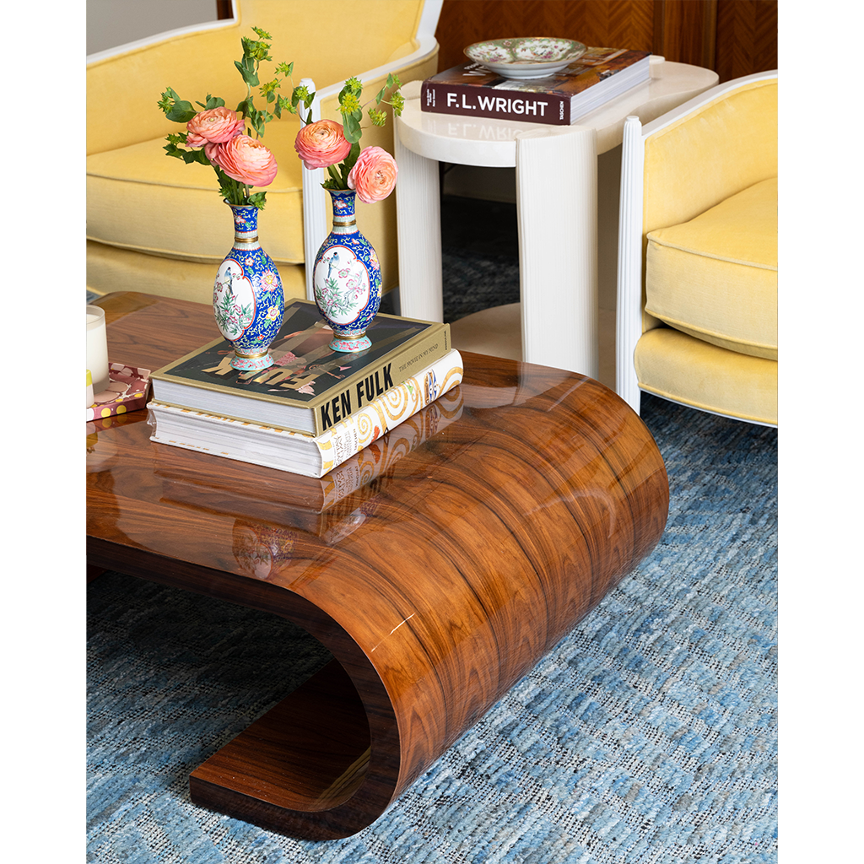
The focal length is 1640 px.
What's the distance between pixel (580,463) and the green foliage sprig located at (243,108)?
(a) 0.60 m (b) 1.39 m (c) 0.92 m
a
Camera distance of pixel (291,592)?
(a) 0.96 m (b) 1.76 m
b
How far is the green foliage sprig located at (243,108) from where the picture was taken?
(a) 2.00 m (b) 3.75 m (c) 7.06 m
a
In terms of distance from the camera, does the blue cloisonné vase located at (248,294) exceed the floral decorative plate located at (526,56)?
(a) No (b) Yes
a
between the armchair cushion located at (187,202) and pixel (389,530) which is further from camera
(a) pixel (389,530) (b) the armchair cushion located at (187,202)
b
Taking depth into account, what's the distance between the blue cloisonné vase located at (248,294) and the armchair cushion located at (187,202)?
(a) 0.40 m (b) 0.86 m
b
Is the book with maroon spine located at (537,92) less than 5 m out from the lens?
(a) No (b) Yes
b
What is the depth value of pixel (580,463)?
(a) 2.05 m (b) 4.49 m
a
